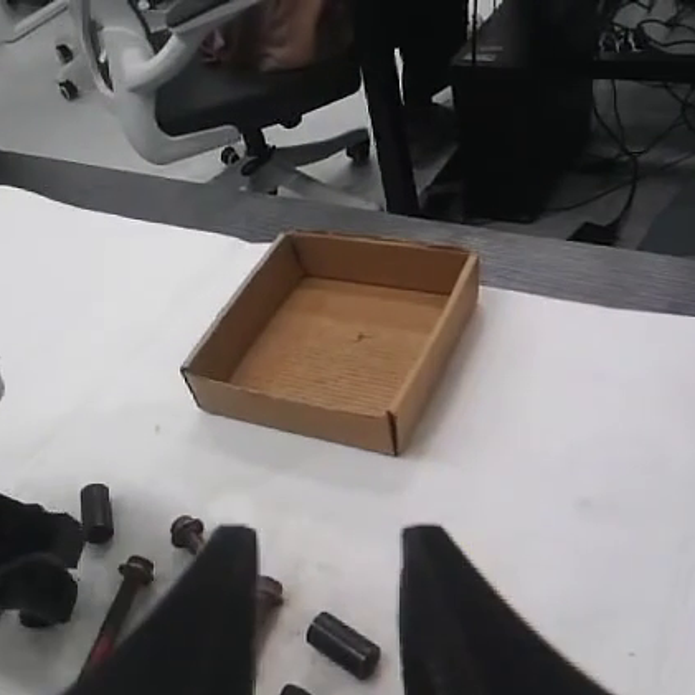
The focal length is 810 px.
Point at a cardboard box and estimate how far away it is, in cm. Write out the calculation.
Location: (330, 347)
Opposite edges: (227, 306), (448, 357)
Size in pixels = √((448 - 227)² + (357 - 306)²) = 227 px
Real size ≈ 16.0 cm
Distance = focal length × real size / size in pixels = 810 × 16.0 / 227 = 57.1 cm
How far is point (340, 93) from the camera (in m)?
1.692
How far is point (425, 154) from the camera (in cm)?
199.1
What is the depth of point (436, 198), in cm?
182.9
